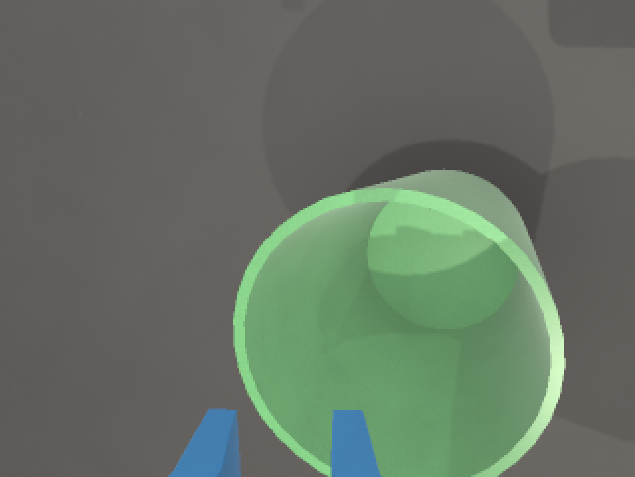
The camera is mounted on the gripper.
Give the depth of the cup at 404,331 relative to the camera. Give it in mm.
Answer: Approximately 266 millimeters
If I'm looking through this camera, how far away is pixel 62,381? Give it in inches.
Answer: Approximately 13.1 inches
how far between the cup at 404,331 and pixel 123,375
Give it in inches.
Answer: Approximately 5.0 inches
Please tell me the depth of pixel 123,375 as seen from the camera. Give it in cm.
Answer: Approximately 32.2 centimeters
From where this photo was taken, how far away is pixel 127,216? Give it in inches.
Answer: Approximately 11.8 inches
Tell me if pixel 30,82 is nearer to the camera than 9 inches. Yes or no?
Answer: No
